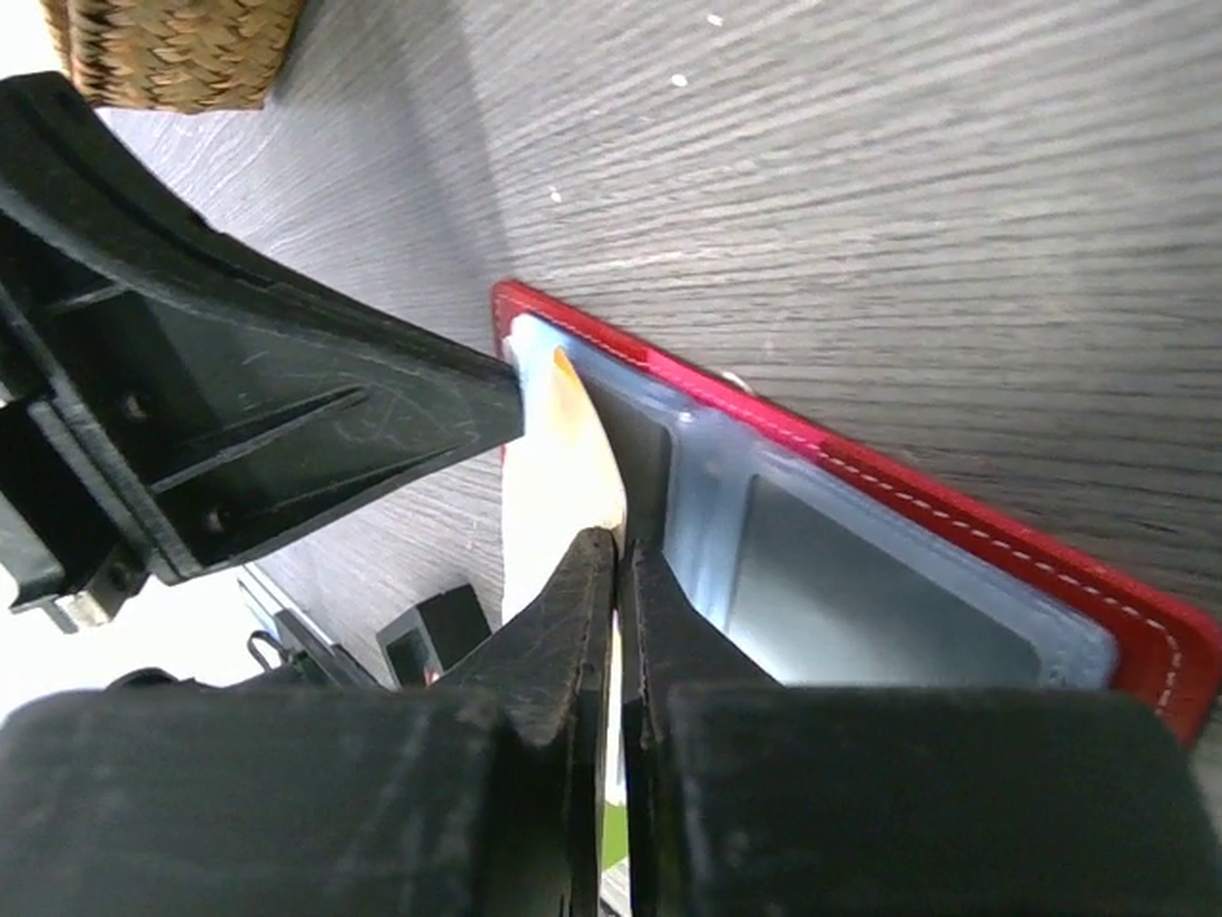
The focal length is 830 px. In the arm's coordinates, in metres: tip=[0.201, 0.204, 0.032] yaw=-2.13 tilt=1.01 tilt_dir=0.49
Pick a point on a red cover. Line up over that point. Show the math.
Red cover: at (1173, 640)
Spot straight below the gripper: (681, 531)
Gap right in the picture ~ 0.080 m
Gap up in the picture ~ 0.022 m, after correcting for the viewing angle (in raw pixels, the point is below the landing spot)
Picture right, in the arm's axes = (cos(yaw), sin(yaw)) = (cos(-2.13), sin(-2.13)) = (-0.531, -0.848)
Picture up, in the arm's axes = (-sin(yaw), cos(yaw)) = (0.848, -0.531)
Move = gap right * picture right + gap up * picture up = 0.080 * (-0.531, -0.848) + 0.022 * (0.848, -0.531) = (-0.024, -0.080) m
Goal = tip + move = (0.201, 0.204) + (-0.024, -0.080) = (0.177, 0.124) m
Length of the move = sqrt((-0.024)**2 + (-0.080)**2) = 0.084 m
Already lined up (within 0.02 m)? 0.084 >= 0.02, so no
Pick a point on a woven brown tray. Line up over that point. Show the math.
Woven brown tray: at (176, 56)
Spot straight below the gripper: (681, 531)
Gap right in the picture ~ -0.185 m
Gap up in the picture ~ 0.082 m
Picture right, in the arm's axes = (cos(yaw), sin(yaw)) = (cos(-2.13), sin(-2.13)) = (-0.531, -0.848)
Picture up, in the arm's axes = (-sin(yaw), cos(yaw)) = (0.848, -0.531)
Move = gap right * picture right + gap up * picture up = -0.185 * (-0.531, -0.848) + 0.082 * (0.848, -0.531) = (0.168, 0.113) m
Goal = tip + move = (0.201, 0.204) + (0.168, 0.113) = (0.369, 0.317) m
Length of the move = sqrt(0.168**2 + 0.113**2) = 0.202 m
Already lined up (within 0.02 m)? 0.202 >= 0.02, so no
